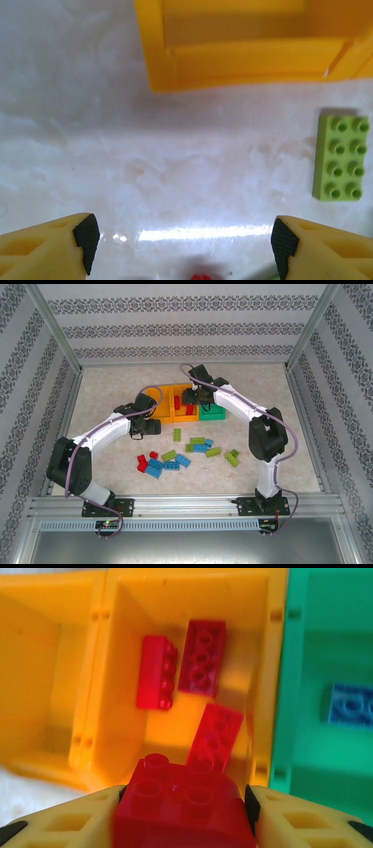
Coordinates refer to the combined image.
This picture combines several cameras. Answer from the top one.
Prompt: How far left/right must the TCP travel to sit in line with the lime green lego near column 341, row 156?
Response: right: 0.114 metres

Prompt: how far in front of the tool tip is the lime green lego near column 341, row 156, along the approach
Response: 0.075 metres

